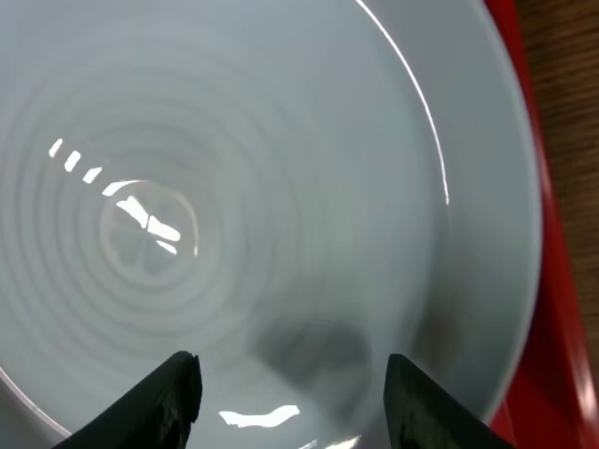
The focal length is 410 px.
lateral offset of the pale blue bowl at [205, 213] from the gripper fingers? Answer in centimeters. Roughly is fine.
left: 2 centimetres
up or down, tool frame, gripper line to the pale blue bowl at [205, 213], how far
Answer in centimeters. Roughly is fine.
up: 3 centimetres
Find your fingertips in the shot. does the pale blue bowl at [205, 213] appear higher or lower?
higher
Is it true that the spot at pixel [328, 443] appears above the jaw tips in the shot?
no
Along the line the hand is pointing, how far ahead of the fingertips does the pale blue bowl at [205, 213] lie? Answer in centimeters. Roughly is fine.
approximately 3 centimetres
